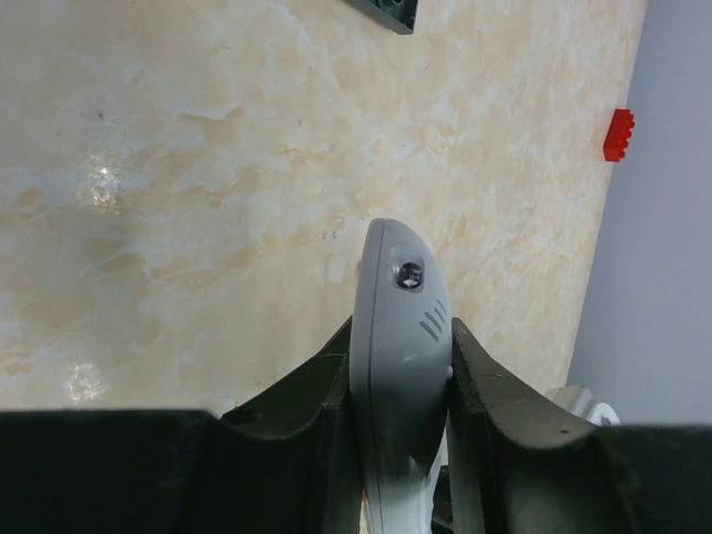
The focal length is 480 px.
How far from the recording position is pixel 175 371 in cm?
20.5

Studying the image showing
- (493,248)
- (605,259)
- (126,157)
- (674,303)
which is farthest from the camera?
(605,259)

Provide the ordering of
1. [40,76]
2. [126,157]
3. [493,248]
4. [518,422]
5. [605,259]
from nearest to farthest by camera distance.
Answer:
[518,422], [40,76], [126,157], [493,248], [605,259]

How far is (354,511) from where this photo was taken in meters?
0.103

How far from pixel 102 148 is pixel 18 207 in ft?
0.101

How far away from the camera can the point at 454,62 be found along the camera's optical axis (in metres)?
0.309

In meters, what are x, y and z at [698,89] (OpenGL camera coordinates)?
(0.499, 0.260, -0.648)

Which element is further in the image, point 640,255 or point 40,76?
point 640,255

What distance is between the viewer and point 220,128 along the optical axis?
0.645 ft

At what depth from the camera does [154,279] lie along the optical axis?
0.190 metres

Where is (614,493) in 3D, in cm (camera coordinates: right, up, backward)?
(1.9, -1.6, -3.3)

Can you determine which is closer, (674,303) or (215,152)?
(215,152)

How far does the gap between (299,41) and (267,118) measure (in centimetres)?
3.8

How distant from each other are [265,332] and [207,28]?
5.20 inches

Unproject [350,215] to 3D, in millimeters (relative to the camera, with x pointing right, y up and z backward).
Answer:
(-2, 28, -265)

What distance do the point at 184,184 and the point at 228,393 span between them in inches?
3.85

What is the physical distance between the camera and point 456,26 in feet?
0.989

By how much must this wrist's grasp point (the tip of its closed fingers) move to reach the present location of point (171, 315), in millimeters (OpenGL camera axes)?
(-88, 0, -50)

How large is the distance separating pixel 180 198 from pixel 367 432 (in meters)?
0.130

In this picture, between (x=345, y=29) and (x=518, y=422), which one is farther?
(x=345, y=29)

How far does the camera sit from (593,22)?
1.599 ft

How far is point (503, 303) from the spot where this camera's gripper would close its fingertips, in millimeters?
333

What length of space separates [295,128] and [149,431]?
0.204 m

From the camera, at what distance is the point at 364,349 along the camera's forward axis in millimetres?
95

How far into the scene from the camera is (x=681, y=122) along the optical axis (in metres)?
0.662

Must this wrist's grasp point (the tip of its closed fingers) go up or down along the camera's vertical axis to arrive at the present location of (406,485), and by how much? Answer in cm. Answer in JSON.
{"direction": "down", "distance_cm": 2.9}

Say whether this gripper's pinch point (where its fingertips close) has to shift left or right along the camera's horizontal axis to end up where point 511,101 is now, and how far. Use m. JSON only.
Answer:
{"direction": "right", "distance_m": 0.112}
